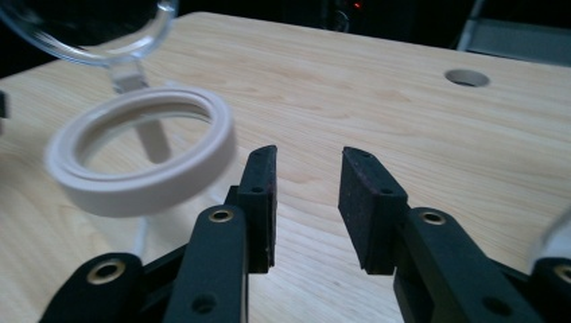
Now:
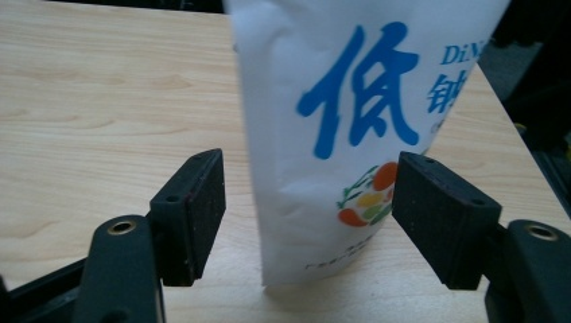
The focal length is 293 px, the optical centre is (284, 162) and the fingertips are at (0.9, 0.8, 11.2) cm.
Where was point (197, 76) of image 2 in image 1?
[414, 94]
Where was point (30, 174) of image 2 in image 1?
[293, 141]
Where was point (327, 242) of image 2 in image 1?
out of view
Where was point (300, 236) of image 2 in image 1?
out of view
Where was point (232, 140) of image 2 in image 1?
[459, 152]
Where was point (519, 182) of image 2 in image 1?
out of view
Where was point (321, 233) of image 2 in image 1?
out of view
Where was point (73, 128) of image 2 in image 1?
[317, 115]
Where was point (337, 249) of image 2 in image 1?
out of view
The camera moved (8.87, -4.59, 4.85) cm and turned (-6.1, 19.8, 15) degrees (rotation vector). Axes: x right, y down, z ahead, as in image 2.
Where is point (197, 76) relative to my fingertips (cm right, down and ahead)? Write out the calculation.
In image 1: (414, 94)
Lens distortion: small
Without the rotation = (414, 94) rotated by (6.1, -19.8, -15) degrees = (284, 49)
Disparity in x = 284 - 197 = 87 px
Pixels from centre = 284 - 284 = 0 px
Depth = (focal length × move right - pixels from centre × move ahead) / disparity = (293 × 8.87 - 0 × 4.85) / 87 = (2598.91 - 0) / 87 = 2598.91 / 87 = 29.9 cm
Right of the camera = (x - centre x) × depth / focal length = (197 - 284) × 29.9 / 293 = -8.9 cm
Down from the camera = (y - centre y) × depth / focal length = (76 - 162) × 29.9 / 293 = -8.8 cm
From the fingertips = (right, down, depth) - fingertips = (-8.9, -8.8, 29.9) - (0.9, 0.8, 11.2) = (-9.8, -9.6, 18.7) cm
Would closing now pinch that exact spot? no
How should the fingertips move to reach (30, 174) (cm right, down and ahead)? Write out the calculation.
In image 1: (293, 141)
Lens distortion: small
Without the rotation = (293, 141) rotated by (6.1, -19.8, -15) degrees = (178, 119)
Disparity in x = 178 - 30 = 148 px
Pixels from centre = 178 - 284 = -106 px
Depth = (focal length × move right - pixels from centre × move ahead) / disparity = (293 × 8.87 - (-106) × 4.85) / 148 = (2598.91 - (-514.1)) / 148 = 3113.01 / 148 = 21.0 cm
Right of the camera ≈ -18.4 cm
Down from the camera ≈ 0.9 cm
From the fingertips = (right, down, depth) - fingertips = (-18.4, 0.9, 21.0) - (0.9, 0.8, 11.2) = (-19.3, 0.1, 9.8) cm
Would closing now pinch that exact spot? no
